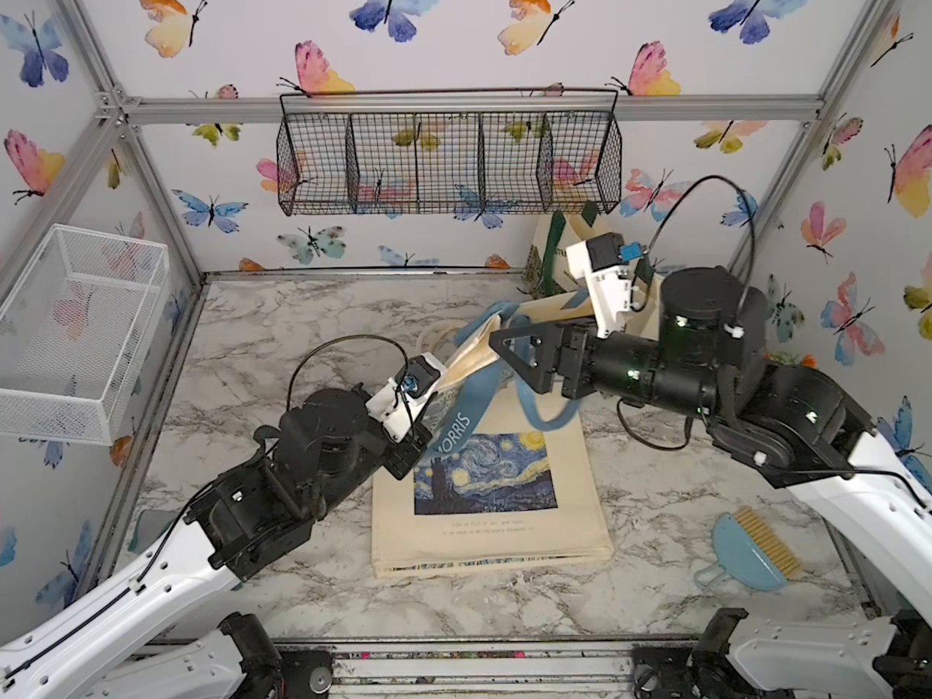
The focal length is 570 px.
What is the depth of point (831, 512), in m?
0.414
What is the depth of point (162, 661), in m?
0.573
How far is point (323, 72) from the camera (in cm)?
93.8
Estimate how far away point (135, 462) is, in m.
1.012
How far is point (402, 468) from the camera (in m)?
0.602
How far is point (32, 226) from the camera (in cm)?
75.0
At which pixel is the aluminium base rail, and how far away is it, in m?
(677, 679), 0.748 m
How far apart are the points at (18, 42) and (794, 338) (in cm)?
135.3
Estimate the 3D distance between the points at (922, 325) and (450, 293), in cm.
77.7
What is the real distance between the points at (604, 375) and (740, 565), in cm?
56.0
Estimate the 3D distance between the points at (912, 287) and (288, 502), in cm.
87.4
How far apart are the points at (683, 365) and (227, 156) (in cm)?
90.0
